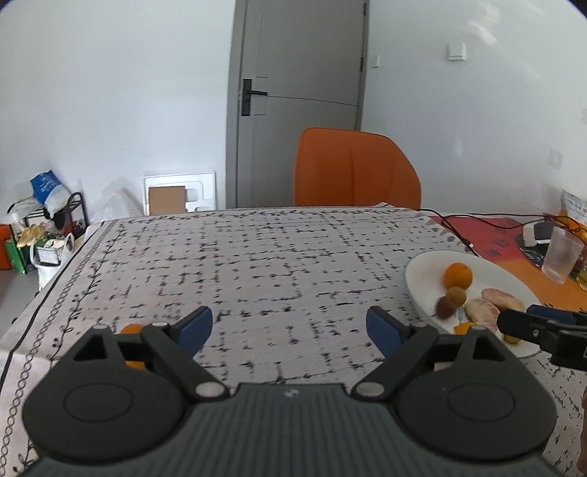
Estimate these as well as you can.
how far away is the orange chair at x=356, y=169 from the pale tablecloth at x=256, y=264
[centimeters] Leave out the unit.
62.9
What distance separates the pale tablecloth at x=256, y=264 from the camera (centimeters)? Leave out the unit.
35.0
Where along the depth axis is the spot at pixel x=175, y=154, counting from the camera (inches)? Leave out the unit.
59.1
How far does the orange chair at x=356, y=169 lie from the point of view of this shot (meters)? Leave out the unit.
0.855
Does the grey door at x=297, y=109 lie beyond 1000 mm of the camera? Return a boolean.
True
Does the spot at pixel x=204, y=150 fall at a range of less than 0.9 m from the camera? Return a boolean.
False
